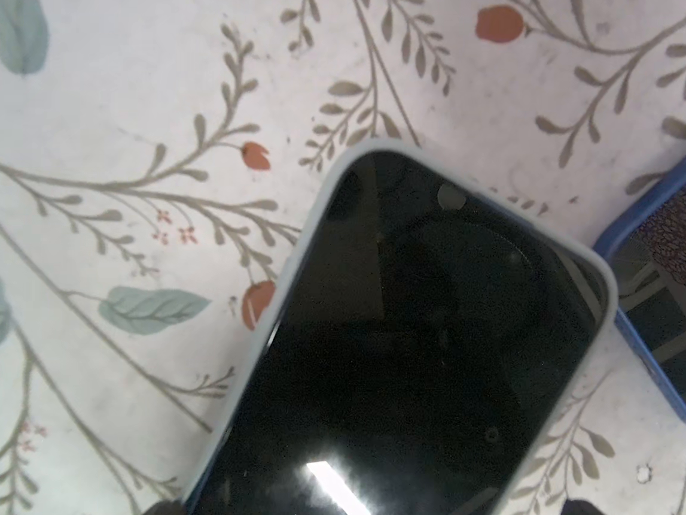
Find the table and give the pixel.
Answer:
(79, 93)

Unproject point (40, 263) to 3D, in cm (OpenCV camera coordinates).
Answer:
(-6.6, 0.2, 9.4)

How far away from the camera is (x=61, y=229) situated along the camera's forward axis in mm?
93

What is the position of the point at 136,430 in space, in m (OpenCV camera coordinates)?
(-0.051, 0.041, 0.101)

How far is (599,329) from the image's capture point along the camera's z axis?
89 mm

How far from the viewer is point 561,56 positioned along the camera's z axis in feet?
0.303

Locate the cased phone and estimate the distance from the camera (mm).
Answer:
(421, 342), 89 mm

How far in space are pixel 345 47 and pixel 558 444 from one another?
0.112 metres

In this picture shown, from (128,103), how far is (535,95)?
0.089 m

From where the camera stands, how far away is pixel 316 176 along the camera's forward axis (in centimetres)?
9.4

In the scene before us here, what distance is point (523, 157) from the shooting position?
9.5 centimetres

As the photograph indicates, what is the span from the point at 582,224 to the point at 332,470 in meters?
0.084

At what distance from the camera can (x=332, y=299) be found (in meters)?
0.089

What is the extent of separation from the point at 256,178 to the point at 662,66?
0.098 metres

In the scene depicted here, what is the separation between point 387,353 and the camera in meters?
0.090

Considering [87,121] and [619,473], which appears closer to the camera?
[87,121]

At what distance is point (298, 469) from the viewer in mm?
93
